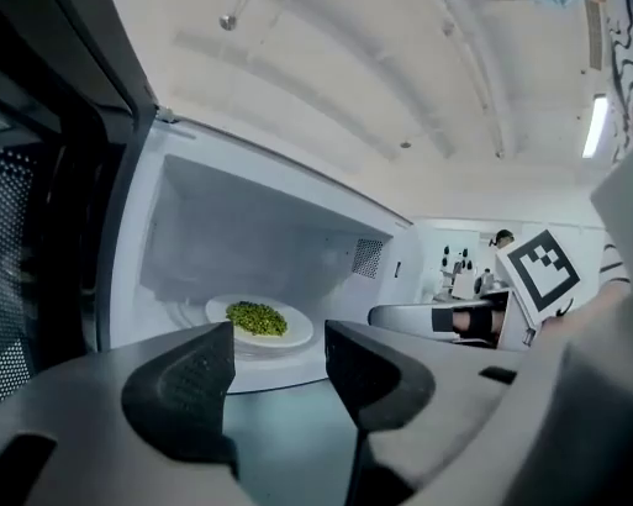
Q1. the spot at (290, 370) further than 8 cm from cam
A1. Yes.

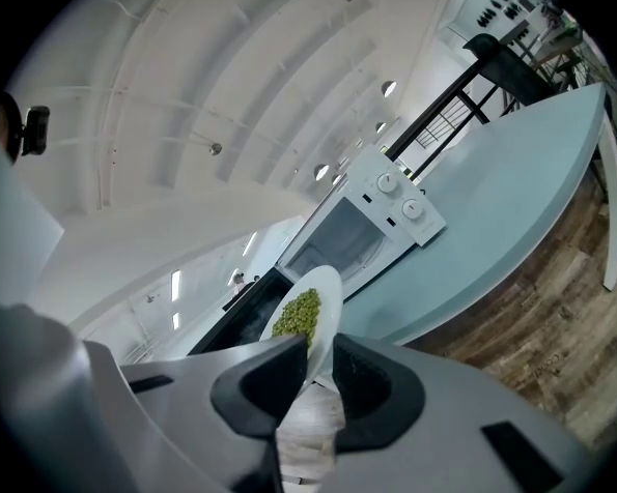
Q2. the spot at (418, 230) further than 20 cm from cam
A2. Yes.

